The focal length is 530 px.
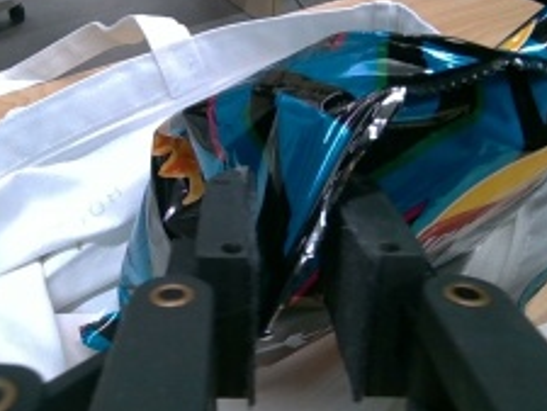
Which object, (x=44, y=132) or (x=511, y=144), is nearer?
(x=511, y=144)

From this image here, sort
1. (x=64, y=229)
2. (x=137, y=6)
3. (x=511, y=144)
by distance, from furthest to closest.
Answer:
(x=137, y=6)
(x=64, y=229)
(x=511, y=144)

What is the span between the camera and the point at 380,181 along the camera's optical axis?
0.330 ft

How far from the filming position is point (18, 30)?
1.616m

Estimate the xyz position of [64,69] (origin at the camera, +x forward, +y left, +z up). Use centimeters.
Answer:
(40.8, 16.9, 11.0)

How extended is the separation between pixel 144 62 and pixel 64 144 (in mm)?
64

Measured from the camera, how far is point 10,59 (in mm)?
1493

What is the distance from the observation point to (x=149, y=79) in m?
0.291

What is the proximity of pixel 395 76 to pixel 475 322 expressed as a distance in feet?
0.167

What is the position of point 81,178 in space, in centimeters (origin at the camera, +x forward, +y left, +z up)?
(28.1, 10.5, 1.5)

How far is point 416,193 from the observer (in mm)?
108

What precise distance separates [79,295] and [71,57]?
22.2cm

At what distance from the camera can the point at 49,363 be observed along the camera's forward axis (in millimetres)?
223

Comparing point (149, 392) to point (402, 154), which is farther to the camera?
point (402, 154)

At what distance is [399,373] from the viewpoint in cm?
8.3

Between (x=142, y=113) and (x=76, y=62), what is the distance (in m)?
0.147

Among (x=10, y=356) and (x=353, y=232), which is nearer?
(x=353, y=232)

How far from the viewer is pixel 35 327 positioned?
9.25 inches

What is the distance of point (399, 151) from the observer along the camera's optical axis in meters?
0.099

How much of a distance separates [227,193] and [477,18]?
0.507 meters

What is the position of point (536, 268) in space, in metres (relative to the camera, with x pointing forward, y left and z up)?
(0.178, -0.084, -0.020)

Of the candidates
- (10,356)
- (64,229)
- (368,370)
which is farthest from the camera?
(64,229)

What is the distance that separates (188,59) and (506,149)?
0.218 metres
